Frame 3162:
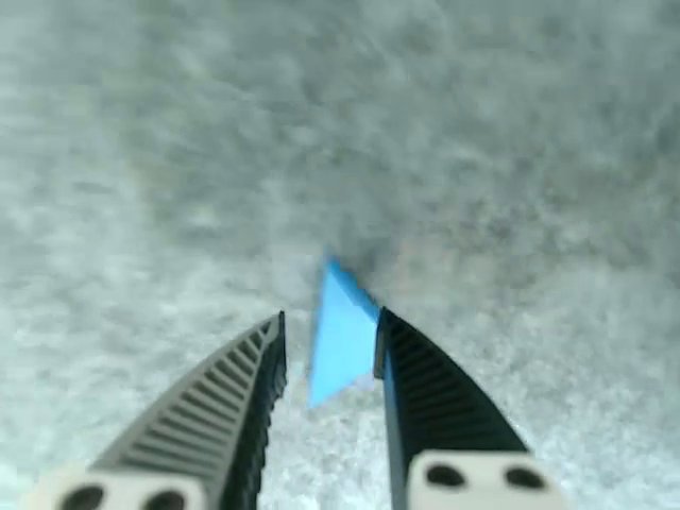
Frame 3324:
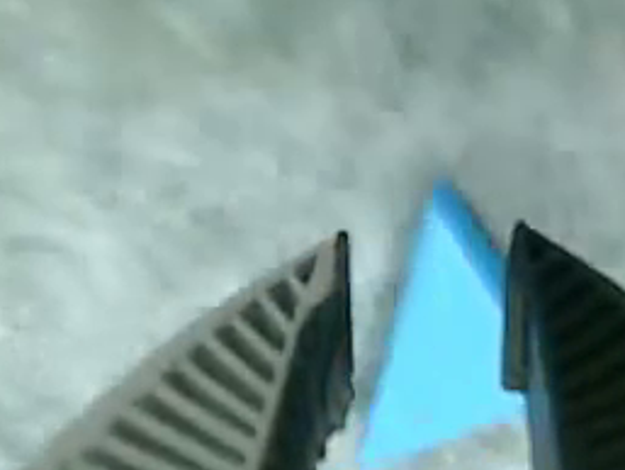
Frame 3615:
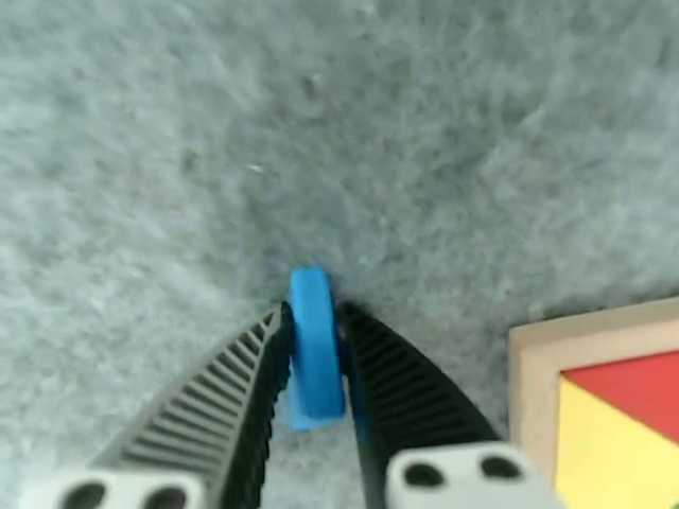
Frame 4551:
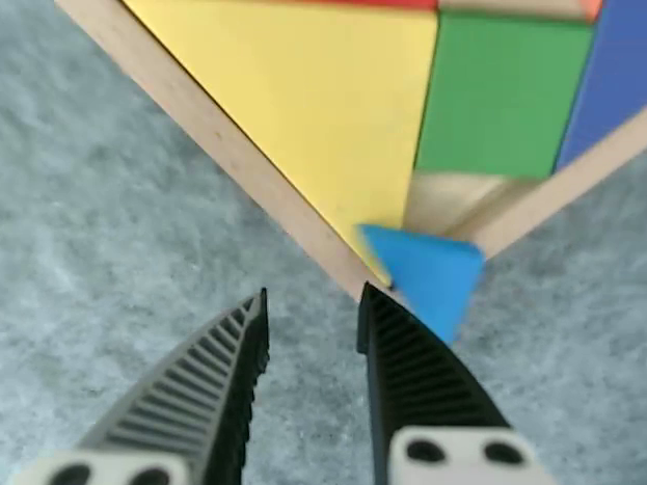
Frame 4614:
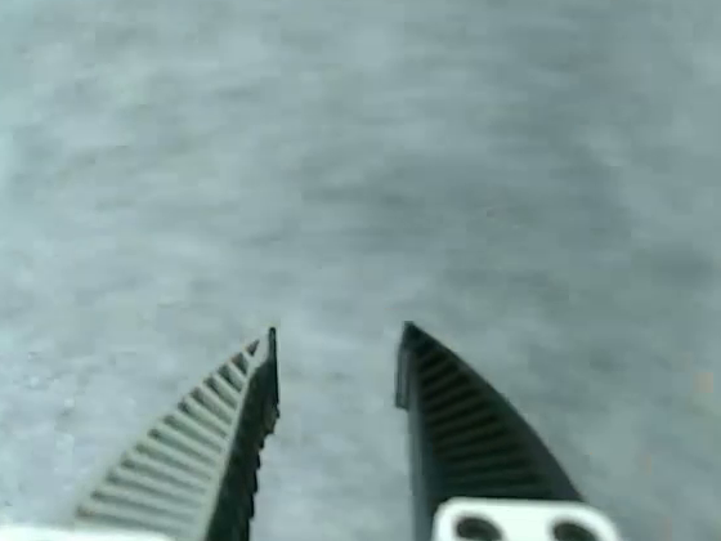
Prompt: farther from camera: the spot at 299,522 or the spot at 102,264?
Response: The spot at 299,522

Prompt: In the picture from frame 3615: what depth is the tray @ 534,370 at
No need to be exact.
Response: ~12 cm

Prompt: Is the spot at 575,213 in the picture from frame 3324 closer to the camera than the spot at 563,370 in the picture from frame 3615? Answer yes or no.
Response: No

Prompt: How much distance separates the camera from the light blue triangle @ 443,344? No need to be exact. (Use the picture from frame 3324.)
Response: ~15 cm

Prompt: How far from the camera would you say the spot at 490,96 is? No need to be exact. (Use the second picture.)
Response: ~14 cm

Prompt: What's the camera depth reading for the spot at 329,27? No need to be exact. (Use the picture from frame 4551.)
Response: ~9 cm

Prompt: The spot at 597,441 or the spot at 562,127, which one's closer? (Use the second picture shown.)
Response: The spot at 597,441

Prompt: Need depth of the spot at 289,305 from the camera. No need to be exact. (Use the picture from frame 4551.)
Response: ~14 cm

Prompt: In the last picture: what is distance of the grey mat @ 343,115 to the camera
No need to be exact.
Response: ~15 cm

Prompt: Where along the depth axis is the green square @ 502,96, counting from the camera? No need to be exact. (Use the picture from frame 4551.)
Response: ~10 cm

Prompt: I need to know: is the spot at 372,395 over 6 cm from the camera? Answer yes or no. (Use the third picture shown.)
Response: Yes

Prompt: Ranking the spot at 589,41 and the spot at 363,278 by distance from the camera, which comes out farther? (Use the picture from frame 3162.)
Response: The spot at 363,278

